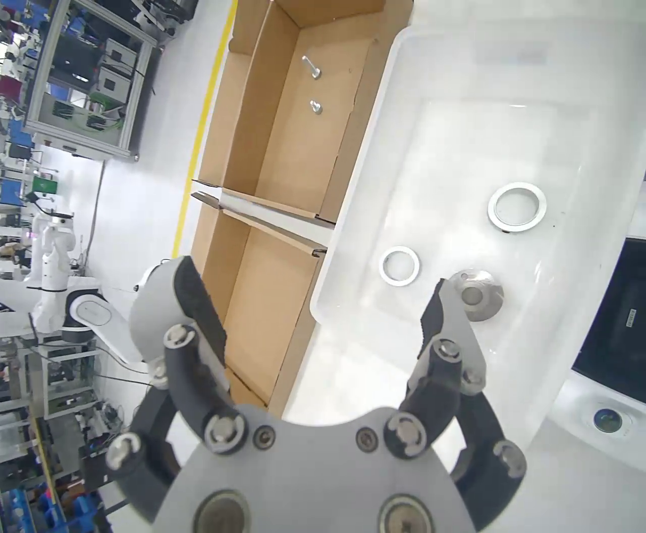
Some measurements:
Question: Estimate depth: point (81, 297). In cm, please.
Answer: Depth: 107.2 centimetres.

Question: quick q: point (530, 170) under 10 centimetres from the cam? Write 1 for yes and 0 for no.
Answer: 0

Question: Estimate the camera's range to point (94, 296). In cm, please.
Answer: Estimated at 111.9 centimetres.

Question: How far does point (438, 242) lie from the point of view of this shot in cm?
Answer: Its depth is about 27.7 centimetres.

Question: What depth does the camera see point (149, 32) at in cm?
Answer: About 228.6 centimetres from the camera.

